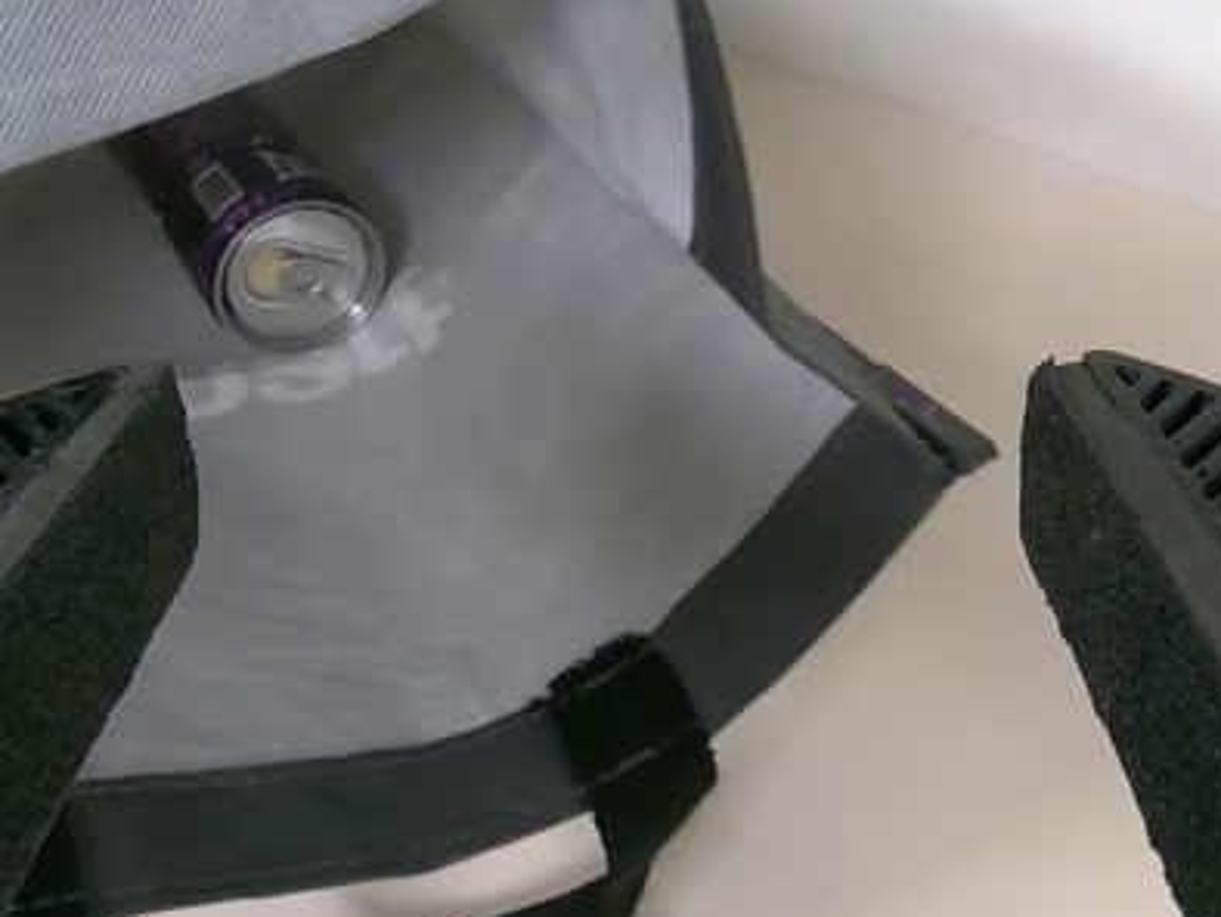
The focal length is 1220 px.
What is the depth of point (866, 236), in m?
0.445
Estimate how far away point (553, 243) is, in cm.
36.1
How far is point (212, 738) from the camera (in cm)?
23.2
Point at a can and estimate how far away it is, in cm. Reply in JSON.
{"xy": [283, 255], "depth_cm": 37.7}
